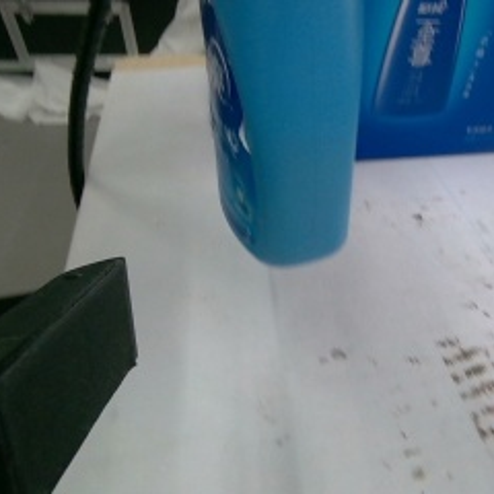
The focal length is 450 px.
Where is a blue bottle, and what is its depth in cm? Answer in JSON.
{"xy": [283, 46], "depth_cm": 11.4}
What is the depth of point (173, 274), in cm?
29.6
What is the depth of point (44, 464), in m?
0.06
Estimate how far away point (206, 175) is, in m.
0.38
